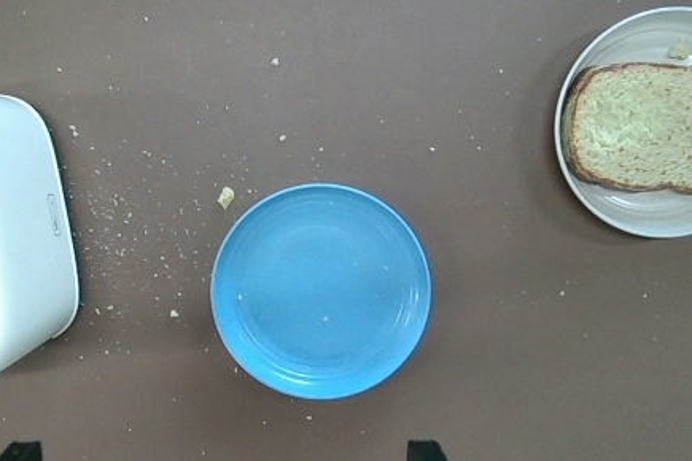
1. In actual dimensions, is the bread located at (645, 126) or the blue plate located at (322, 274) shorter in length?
the bread
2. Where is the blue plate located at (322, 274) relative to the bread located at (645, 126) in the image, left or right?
left
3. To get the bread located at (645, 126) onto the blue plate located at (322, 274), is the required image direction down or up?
down
